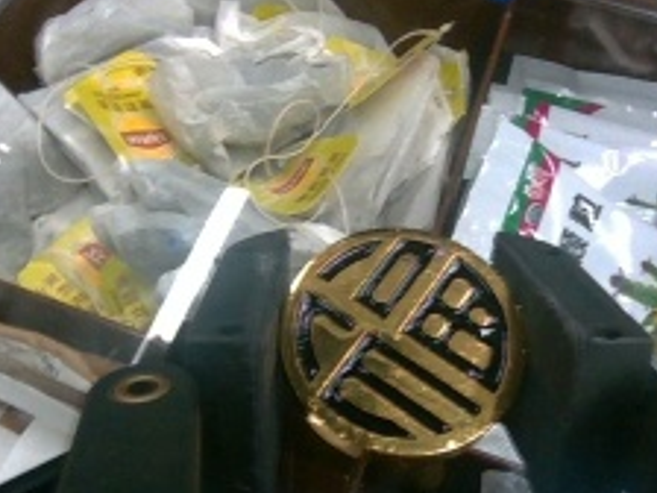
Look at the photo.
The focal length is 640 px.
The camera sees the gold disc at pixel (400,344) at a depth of 9.0 centimeters.
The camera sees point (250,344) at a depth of 7.6 centimeters.
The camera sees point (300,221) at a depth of 14.3 centimeters.
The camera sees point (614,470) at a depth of 7.8 centimeters.
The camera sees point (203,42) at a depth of 19.4 centimeters.
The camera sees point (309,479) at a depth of 12.3 centimeters.
